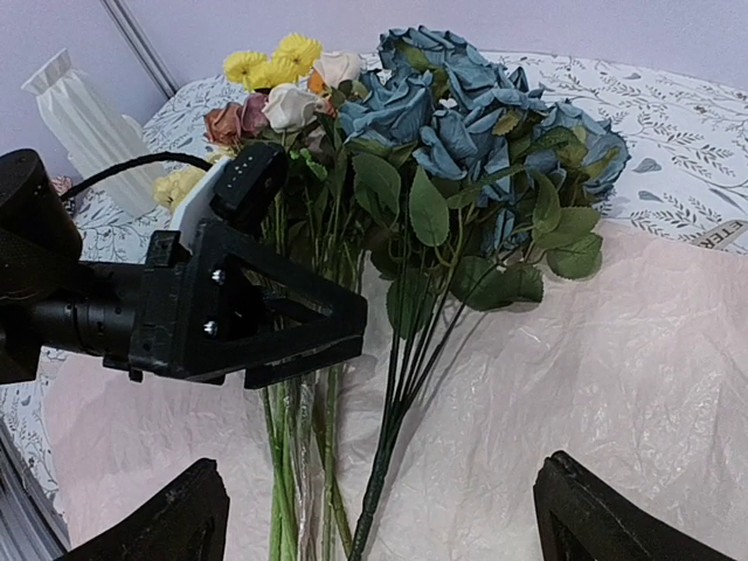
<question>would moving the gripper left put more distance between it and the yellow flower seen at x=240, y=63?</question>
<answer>No.</answer>
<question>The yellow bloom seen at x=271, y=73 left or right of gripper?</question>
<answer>Left.</answer>
